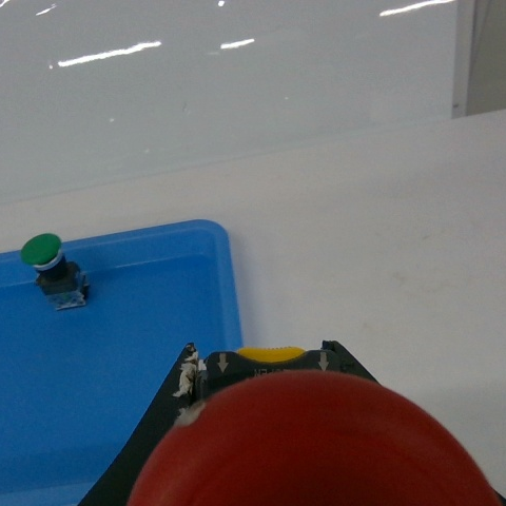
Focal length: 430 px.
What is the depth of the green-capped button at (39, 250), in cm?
36.5
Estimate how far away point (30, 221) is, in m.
0.547
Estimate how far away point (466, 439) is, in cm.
29.1
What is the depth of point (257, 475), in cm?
5.7
